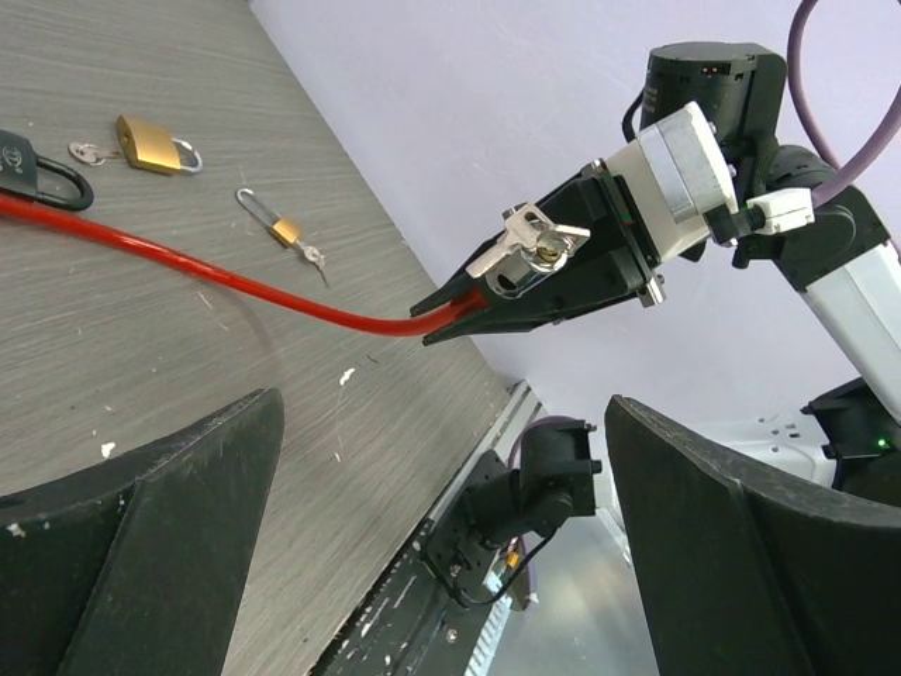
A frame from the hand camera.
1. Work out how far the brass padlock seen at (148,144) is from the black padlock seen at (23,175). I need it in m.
roughly 0.127 m
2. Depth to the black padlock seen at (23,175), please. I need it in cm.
roughly 35.4 cm
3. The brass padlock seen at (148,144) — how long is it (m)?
roughly 0.074 m
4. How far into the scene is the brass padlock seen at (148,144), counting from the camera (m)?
roughly 0.464 m
